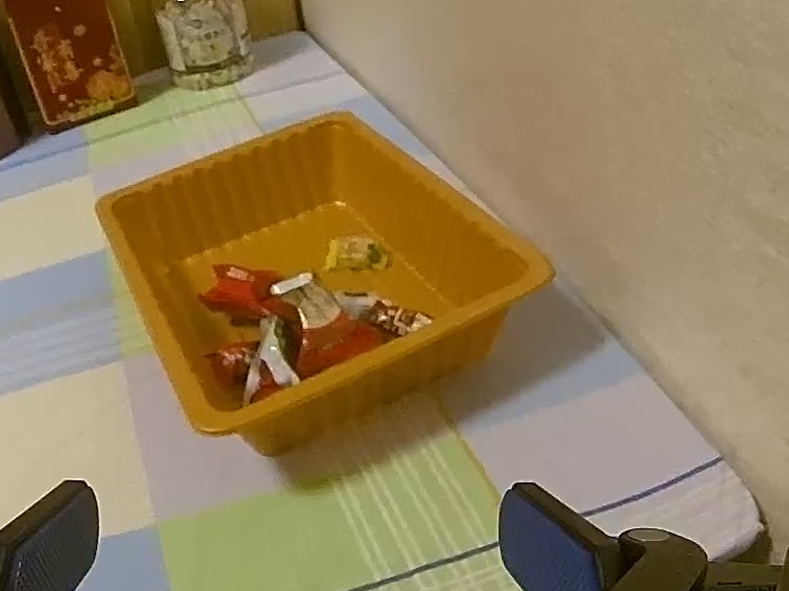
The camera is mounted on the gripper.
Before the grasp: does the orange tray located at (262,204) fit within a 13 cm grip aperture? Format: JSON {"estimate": false}
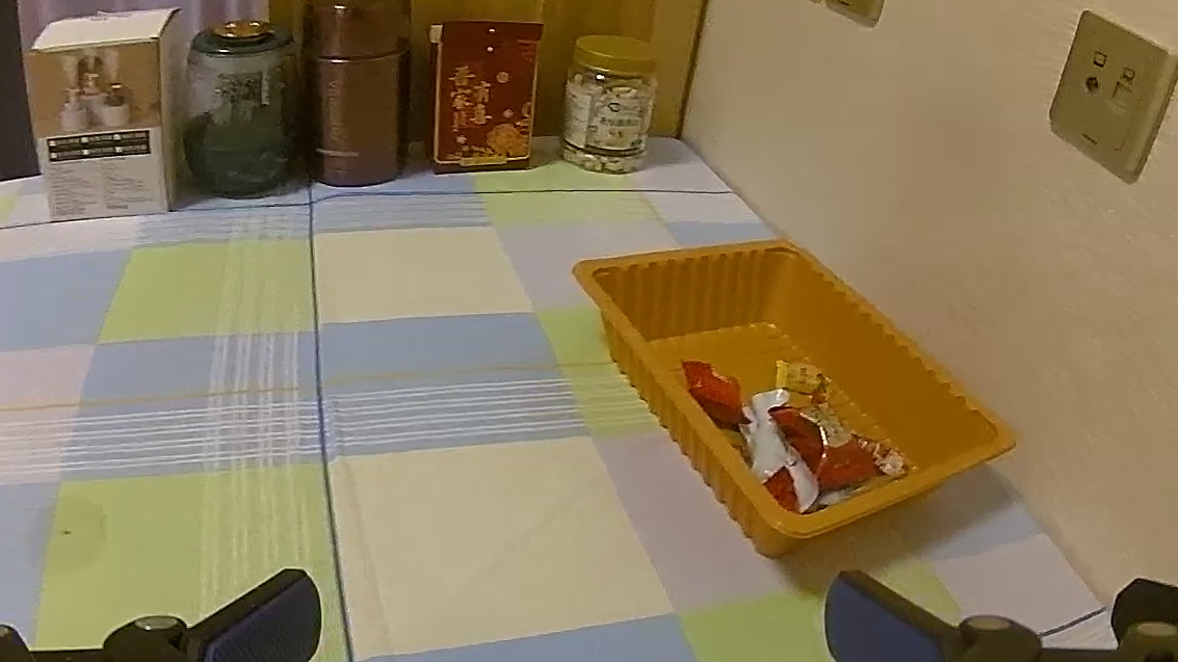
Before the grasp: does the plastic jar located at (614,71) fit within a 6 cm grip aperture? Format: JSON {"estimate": false}
